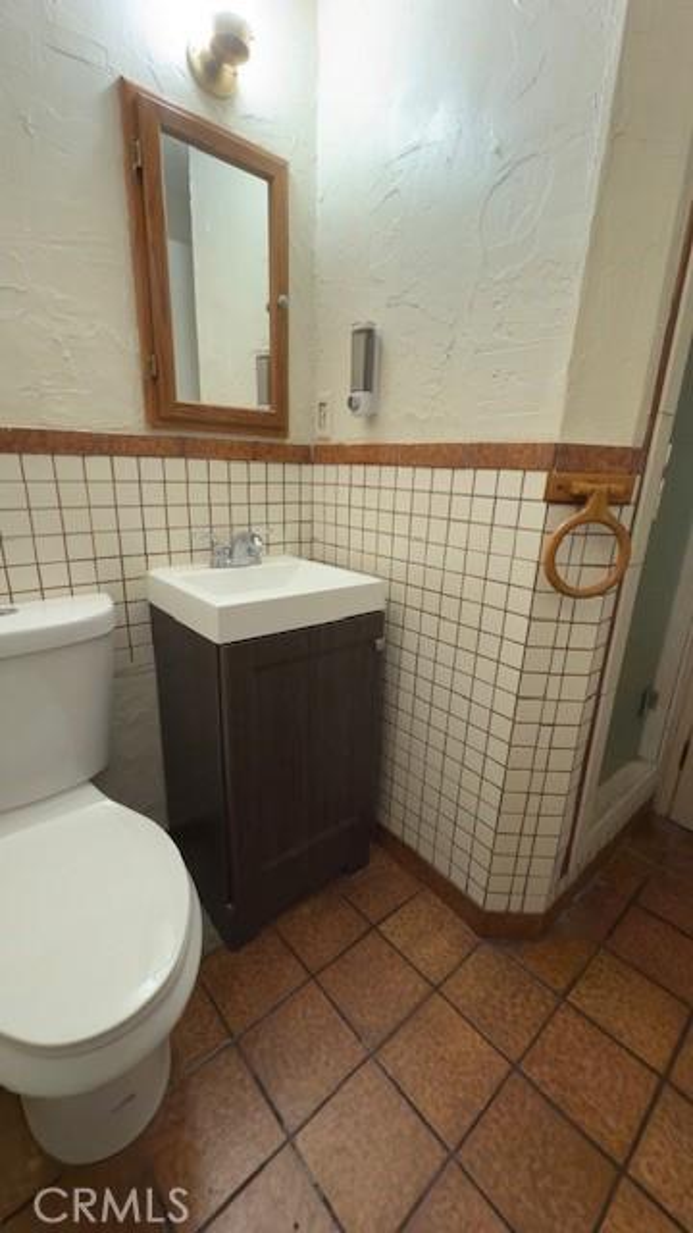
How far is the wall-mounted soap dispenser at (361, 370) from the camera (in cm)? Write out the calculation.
Endpoints: (366, 324), (360, 417)
Actual span: about 23.2 cm
Span in pixels = sqrt((366 - 360)^2 + (417 - 324)^2) = 93 px
Focal length: about 490 px
Depth = focal length * actual span / span in pixels = 490 * 23.2 / 93 = 122.2 cm
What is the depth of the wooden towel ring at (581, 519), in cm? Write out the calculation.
Endpoints: (594, 487), (593, 598)
Actual span: about 20.9 cm
Span in pixels = sqrt((594 - 593)^2 + (598 - 487)^2) = 111 px
Depth = focal length * actual span / span in pixels = 490 * 20.9 / 111 = 92.3 cm
